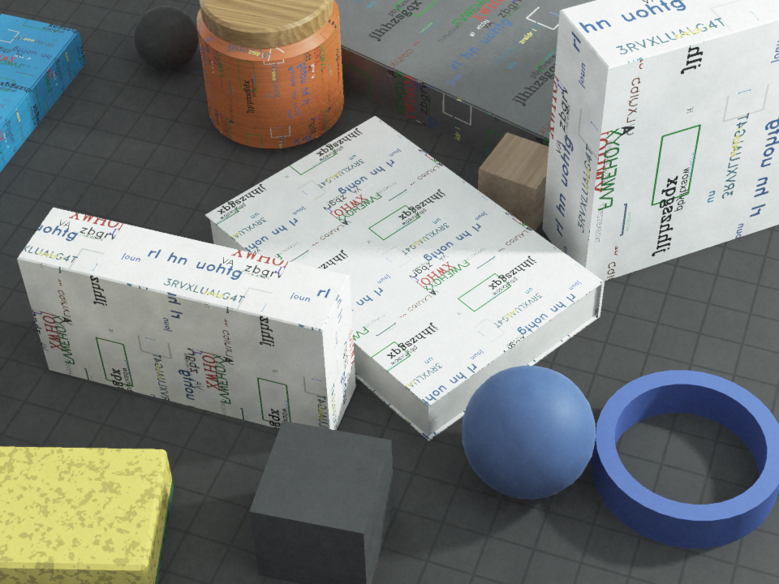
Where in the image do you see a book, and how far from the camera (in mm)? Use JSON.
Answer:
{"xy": [416, 268], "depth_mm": 823}

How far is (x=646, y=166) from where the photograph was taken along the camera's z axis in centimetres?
79.8

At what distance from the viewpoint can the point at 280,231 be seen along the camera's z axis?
0.846 metres

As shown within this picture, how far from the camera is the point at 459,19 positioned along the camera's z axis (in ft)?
3.192

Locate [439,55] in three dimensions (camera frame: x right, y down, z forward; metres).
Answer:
(0.032, -0.152, 0.947)

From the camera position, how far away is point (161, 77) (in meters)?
0.991

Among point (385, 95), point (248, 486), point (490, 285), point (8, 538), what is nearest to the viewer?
point (8, 538)

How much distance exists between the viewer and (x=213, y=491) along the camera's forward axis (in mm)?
759

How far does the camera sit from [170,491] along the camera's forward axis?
29.64 inches

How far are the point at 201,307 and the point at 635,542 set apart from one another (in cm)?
24.4

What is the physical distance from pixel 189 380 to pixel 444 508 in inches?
5.92

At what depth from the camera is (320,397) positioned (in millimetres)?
752

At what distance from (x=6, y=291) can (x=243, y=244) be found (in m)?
0.144

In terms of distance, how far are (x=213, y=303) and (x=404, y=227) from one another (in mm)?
159

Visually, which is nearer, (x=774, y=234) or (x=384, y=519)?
(x=384, y=519)

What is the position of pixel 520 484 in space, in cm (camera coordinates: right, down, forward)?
(6.3, 9.3, 71.6)

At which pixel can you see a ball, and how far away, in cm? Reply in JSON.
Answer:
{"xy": [528, 432], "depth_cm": 70.6}

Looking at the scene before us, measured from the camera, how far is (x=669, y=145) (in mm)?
793

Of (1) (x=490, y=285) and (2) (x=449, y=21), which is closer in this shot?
(1) (x=490, y=285)
